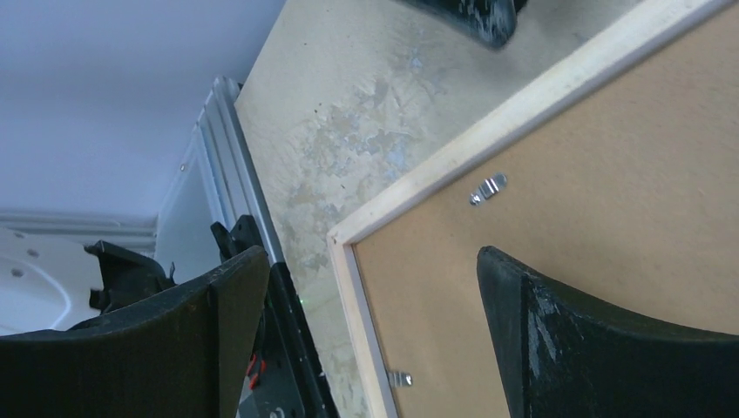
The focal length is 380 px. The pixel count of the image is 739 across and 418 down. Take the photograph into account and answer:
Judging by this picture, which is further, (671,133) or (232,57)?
(232,57)

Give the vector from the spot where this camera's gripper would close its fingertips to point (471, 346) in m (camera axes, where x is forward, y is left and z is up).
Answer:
(0.050, -0.052, -0.054)

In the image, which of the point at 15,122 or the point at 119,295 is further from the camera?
the point at 15,122

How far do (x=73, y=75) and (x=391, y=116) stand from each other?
36.6 cm

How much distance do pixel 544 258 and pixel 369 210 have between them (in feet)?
0.392

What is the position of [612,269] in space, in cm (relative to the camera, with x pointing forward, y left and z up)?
(15.6, -9.8, -2.2)

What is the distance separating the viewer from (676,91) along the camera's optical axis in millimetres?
144

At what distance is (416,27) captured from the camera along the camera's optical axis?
0.793 ft

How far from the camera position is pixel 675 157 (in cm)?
14.3

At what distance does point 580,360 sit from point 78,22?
48.0 centimetres

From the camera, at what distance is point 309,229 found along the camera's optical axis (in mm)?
313

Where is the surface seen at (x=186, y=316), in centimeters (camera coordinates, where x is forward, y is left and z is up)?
(8.5, 4.3, -2.3)

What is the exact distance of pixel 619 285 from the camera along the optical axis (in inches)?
6.04

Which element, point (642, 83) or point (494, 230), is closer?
point (642, 83)

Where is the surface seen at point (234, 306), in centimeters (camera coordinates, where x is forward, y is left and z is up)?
(11.3, 4.3, -2.7)

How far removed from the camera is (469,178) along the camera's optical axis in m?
0.206

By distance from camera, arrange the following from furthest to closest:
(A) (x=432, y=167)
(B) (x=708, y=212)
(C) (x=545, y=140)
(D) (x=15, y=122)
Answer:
(D) (x=15, y=122) > (A) (x=432, y=167) > (C) (x=545, y=140) > (B) (x=708, y=212)

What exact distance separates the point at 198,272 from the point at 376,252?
0.313m

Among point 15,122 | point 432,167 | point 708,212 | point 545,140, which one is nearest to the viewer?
point 708,212

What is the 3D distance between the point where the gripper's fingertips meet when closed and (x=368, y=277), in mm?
113

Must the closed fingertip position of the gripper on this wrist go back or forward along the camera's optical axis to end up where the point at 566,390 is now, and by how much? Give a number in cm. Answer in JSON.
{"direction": "back", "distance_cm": 6.9}

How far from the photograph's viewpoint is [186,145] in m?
0.521

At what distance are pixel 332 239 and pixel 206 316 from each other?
0.630 ft

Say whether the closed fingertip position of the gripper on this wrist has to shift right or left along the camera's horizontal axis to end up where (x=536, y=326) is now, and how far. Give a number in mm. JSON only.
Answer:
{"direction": "right", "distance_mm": 42}

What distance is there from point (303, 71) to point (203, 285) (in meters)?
0.276

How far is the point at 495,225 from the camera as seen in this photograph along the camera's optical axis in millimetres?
195

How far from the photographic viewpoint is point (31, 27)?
1.137 ft
